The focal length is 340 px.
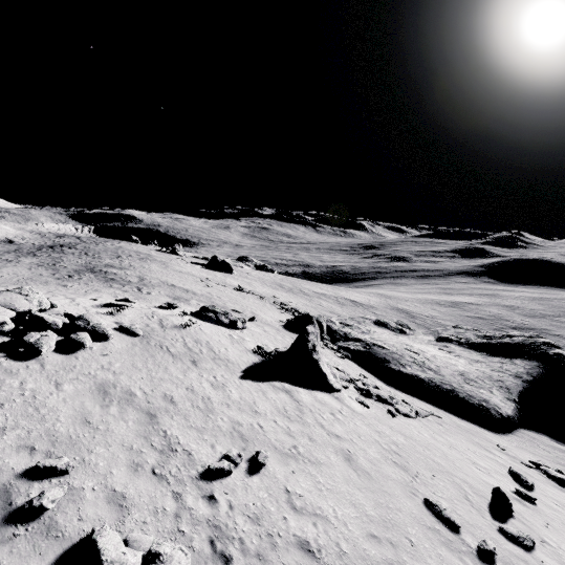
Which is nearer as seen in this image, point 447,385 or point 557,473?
point 557,473

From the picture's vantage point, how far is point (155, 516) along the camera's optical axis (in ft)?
24.4

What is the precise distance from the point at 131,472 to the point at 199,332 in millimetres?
9900

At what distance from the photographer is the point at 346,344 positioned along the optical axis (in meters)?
30.9

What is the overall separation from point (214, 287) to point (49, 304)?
26873 mm

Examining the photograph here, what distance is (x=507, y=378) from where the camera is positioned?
29.3 metres

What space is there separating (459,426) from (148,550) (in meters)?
19.8

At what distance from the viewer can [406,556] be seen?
864 cm

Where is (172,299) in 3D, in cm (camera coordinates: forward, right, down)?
(2847, -932, 143)

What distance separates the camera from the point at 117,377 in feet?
37.9

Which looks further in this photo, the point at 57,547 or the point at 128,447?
the point at 128,447

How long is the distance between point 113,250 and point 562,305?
319 ft

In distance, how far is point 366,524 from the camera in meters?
9.20

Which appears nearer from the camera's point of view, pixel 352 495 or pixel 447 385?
pixel 352 495

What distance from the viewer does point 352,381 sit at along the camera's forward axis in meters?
20.9

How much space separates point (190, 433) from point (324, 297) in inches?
2075

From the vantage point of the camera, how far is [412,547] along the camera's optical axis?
8.98 m

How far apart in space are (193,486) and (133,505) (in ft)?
4.74

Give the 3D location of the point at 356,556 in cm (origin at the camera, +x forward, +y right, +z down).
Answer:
(817, 173, 638)

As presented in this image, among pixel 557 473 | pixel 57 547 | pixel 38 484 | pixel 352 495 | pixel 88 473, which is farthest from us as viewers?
pixel 557 473

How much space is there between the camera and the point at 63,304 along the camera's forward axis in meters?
16.5

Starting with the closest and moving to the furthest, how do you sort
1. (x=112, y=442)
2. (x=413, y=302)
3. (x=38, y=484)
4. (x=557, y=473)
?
(x=38, y=484) → (x=112, y=442) → (x=557, y=473) → (x=413, y=302)

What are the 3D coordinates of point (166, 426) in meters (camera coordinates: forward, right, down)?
(10.15, -3.45, 4.25)
